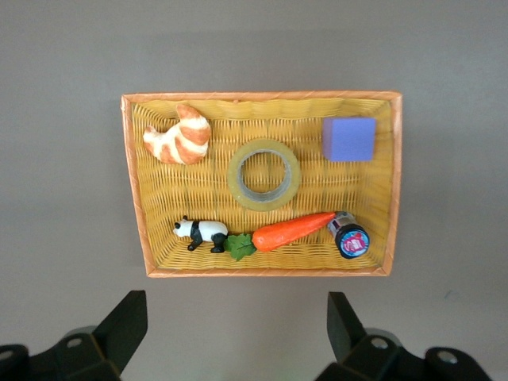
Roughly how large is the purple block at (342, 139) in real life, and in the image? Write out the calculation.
Physical size ≈ 7.4 cm
Opposite edges: (322, 139), (374, 139)
Apparent size = 374 - 322 = 52 px
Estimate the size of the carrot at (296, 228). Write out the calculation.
Physical size ≈ 14.1 cm
Opposite edges: (253, 243), (334, 216)
Apparent size = √((334 - 253)² + (243 - 216)²) = 85 px
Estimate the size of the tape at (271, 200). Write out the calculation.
Physical size ≈ 11.1 cm
Opposite edges: (227, 175), (300, 175)
Apparent size = 300 - 227 = 73 px
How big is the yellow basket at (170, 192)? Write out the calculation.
Physical size ≈ 39.8 cm
Opposite edges: (131, 184), (399, 183)
Apparent size = √((399 - 131)² + (184 - 183)²) = 268 px
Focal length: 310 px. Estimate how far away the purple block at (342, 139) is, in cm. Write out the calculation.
Distance = focal length · physical size / apparent size = 310 · 7.4 / 52 = 44.1 cm
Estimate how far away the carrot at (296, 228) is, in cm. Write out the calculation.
Distance = focal length · physical size / apparent size = 310 · 14.1 / 85 = 51.4 cm
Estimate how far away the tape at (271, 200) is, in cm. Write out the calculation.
Distance = focal length · physical size / apparent size = 310 · 11.1 / 73 = 47.1 cm
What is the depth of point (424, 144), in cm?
50.7
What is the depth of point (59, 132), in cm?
50.3
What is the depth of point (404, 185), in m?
0.524
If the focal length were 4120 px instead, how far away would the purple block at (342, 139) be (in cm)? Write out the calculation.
Distance = focal length · physical size / apparent size = 4120 · 7.4 / 52 = 586.3 cm
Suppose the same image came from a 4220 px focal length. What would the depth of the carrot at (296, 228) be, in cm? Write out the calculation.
Distance = focal length · physical size / apparent size = 4220 · 14.1 / 85 = 700.0 cm
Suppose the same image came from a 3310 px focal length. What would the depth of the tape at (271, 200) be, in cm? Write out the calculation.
Distance = focal length · physical size / apparent size = 3310 · 11.1 / 73 = 503.3 cm
